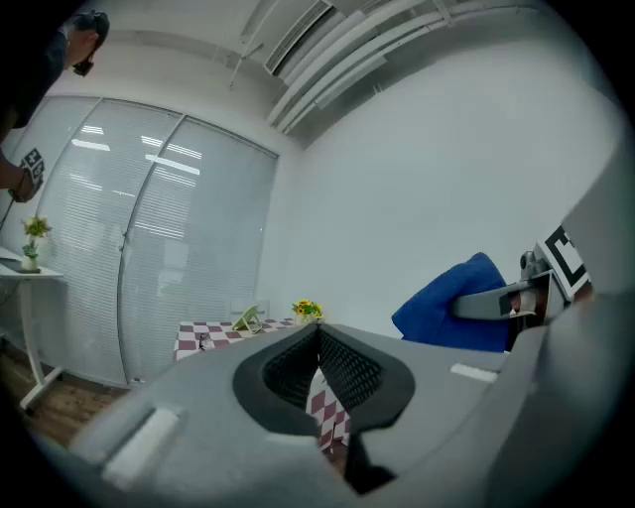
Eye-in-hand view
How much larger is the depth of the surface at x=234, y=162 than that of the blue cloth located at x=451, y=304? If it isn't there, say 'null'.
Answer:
1043 millimetres
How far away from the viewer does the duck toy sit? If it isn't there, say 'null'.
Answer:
null
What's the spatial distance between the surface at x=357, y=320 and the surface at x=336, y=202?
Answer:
807 millimetres
